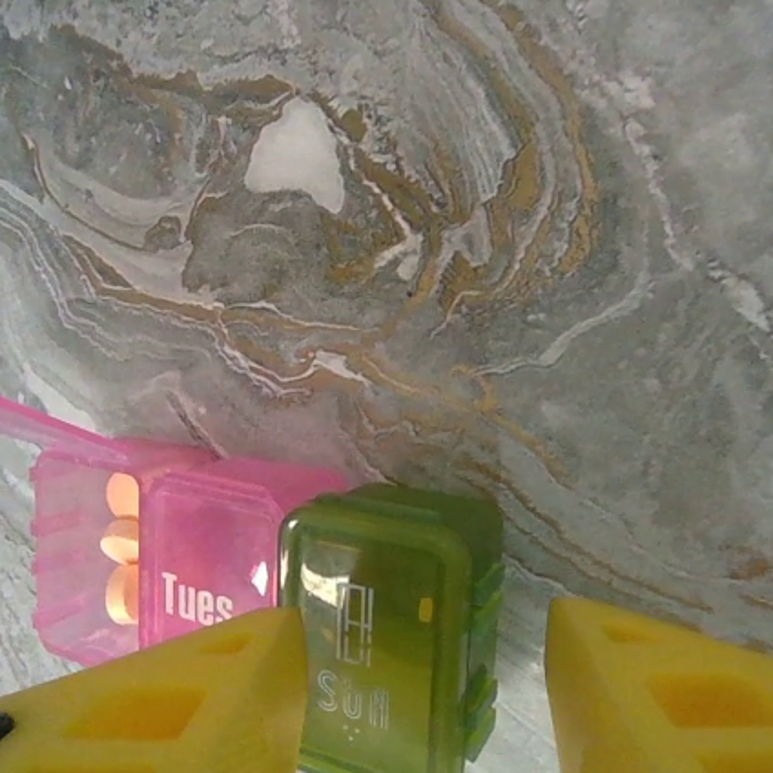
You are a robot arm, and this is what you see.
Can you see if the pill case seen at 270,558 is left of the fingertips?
Yes.
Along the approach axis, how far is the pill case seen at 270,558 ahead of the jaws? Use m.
About 0.016 metres.
